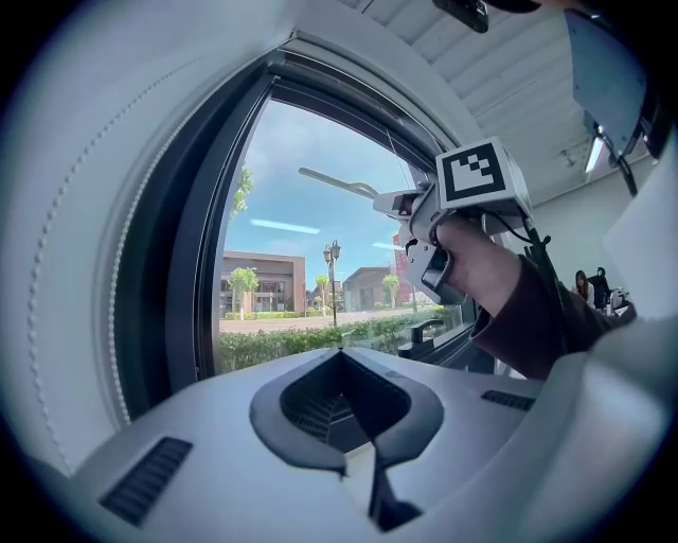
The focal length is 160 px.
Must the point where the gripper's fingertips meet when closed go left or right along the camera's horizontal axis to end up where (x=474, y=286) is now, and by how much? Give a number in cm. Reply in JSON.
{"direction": "right", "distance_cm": 12.6}

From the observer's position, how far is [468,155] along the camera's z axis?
98 mm

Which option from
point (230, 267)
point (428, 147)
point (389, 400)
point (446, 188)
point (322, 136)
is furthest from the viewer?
point (428, 147)

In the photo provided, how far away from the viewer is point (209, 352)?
0.139 meters

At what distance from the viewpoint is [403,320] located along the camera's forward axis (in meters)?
0.401

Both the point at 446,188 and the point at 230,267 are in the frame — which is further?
the point at 230,267

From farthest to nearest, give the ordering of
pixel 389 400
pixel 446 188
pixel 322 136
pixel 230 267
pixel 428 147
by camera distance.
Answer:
pixel 428 147
pixel 322 136
pixel 230 267
pixel 446 188
pixel 389 400

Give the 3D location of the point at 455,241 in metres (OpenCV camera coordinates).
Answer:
(0.112, -0.028, 0.132)

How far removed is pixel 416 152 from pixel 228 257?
0.763m

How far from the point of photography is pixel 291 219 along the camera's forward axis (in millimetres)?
303

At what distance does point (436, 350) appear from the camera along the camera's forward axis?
32.3cm

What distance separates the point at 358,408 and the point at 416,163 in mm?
847

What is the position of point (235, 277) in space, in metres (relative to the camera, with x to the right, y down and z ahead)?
(-0.159, 0.010, 0.224)

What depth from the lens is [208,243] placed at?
16.0cm

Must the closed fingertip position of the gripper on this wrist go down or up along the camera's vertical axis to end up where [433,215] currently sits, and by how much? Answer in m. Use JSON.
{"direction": "up", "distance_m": 0.106}

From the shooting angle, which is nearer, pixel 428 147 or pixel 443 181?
pixel 443 181

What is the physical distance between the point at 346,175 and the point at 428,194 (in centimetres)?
34.1

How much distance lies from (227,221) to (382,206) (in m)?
0.223

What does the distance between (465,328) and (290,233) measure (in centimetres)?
63.3

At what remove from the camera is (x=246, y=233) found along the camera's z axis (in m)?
0.247

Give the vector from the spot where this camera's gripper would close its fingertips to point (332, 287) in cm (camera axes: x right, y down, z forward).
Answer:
(-2.0, -1.9, 20.9)

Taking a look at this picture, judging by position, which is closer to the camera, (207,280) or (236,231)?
(207,280)

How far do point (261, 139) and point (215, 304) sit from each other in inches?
14.68

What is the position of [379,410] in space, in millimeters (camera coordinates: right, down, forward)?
(22, 74, 67)

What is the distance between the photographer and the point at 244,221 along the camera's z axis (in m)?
0.247

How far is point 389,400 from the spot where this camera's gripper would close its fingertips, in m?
0.051

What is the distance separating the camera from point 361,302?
34.9 cm
